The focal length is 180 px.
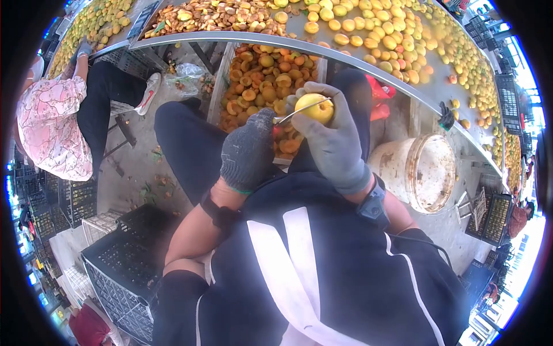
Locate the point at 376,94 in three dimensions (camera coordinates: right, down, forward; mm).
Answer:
(432, -351, 648)

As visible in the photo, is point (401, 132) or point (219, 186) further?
point (401, 132)

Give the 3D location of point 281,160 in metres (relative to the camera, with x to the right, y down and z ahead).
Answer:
(0.004, -0.036, 0.515)

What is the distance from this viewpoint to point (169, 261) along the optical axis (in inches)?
9.50

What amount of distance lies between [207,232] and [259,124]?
0.182 m

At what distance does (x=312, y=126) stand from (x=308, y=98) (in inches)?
1.75

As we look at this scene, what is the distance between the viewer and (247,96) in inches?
20.61

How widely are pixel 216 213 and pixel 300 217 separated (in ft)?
0.422

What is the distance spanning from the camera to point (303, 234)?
0.202 m

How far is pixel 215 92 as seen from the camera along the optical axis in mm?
489

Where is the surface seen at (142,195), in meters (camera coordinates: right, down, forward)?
(-0.729, 0.119, 0.729)

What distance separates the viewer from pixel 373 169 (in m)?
0.773

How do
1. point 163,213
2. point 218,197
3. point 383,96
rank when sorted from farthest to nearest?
point 163,213 → point 383,96 → point 218,197

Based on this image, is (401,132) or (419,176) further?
(401,132)

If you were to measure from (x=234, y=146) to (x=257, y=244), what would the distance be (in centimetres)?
13.5

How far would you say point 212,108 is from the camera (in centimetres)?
50.2

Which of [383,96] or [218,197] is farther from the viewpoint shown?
[383,96]

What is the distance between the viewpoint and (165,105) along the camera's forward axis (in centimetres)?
34.0

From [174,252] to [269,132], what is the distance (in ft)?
0.849

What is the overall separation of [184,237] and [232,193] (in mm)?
121

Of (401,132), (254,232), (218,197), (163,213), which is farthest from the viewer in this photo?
(401,132)

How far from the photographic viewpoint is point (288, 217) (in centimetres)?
22.8

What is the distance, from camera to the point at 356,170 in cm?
21.2
